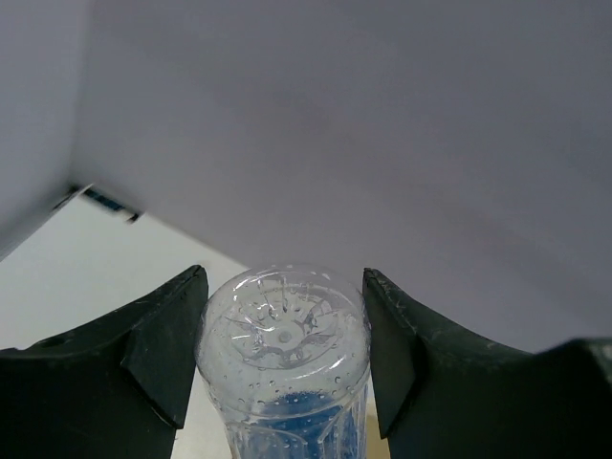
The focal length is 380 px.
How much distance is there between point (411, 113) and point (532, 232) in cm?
29.6

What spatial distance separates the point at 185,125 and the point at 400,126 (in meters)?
0.334

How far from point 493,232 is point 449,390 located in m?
0.644

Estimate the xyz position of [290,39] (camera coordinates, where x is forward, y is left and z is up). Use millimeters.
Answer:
(497, 11, 258)

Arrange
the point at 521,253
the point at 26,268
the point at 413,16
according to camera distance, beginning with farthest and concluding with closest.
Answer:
the point at 521,253 > the point at 26,268 > the point at 413,16

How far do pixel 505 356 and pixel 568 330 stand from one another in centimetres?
86.3

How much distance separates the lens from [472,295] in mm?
726

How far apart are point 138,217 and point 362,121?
0.478m

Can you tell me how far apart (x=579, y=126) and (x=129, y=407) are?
62.2 centimetres

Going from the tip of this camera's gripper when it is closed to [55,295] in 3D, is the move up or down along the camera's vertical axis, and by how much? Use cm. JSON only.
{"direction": "down", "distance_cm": 8.0}

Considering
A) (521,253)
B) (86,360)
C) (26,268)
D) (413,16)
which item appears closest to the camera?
(86,360)

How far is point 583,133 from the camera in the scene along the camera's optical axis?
0.508 metres

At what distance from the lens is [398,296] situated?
4.29 inches

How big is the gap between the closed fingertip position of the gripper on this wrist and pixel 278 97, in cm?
45.3

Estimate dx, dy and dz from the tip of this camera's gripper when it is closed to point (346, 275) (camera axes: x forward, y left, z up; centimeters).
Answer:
(59.9, -10.1, -6.8)

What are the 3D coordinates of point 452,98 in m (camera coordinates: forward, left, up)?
(0.509, -0.210, 0.185)

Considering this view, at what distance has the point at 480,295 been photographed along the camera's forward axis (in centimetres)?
72.2

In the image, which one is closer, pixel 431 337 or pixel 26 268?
pixel 431 337

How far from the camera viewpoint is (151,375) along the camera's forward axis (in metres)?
0.090

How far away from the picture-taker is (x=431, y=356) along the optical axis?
0.070 m

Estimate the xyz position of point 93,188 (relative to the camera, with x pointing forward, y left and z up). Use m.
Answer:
(0.718, 0.396, 0.085)

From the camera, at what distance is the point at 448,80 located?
1.632ft

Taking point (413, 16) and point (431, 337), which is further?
point (413, 16)

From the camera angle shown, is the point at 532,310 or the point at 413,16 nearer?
the point at 413,16

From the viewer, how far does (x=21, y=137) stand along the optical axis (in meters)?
0.550

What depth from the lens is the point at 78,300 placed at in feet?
1.944

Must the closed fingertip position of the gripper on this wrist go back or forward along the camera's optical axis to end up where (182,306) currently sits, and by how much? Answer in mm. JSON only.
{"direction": "back", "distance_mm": 38}
